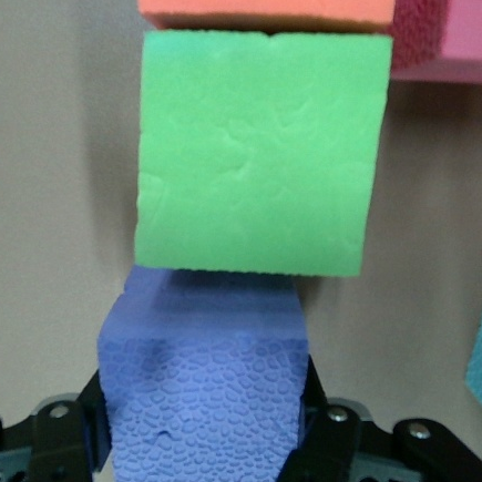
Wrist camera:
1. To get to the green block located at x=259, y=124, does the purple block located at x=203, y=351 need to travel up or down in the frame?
up
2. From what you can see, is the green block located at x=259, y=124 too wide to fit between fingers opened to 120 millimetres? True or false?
False.
